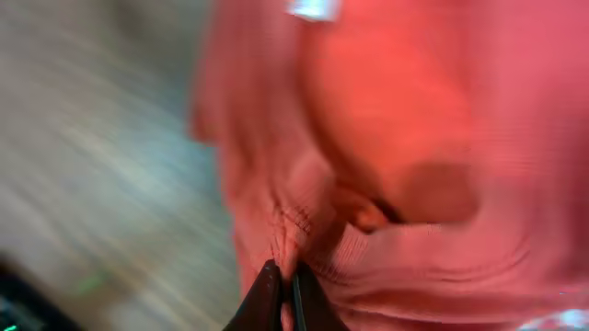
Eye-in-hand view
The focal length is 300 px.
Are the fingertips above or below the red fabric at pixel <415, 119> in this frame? Below.
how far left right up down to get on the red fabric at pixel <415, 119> Right 0.057 m, then up 0.033 m.
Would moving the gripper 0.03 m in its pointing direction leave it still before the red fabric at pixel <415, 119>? Yes.
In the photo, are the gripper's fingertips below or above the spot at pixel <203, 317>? Above.
